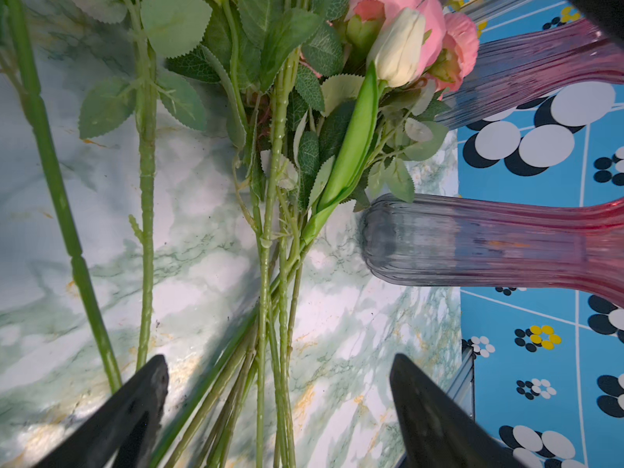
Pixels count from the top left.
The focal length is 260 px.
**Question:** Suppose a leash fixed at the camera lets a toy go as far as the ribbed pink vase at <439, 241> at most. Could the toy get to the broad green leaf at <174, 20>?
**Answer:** yes

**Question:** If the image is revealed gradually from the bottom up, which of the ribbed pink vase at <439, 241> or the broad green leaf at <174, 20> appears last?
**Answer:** the broad green leaf

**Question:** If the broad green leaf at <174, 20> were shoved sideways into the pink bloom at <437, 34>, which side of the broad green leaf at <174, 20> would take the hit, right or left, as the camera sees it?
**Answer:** right

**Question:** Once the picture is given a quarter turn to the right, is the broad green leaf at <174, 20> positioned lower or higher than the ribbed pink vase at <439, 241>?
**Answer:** higher

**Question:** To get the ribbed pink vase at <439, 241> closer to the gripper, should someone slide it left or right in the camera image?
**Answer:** left

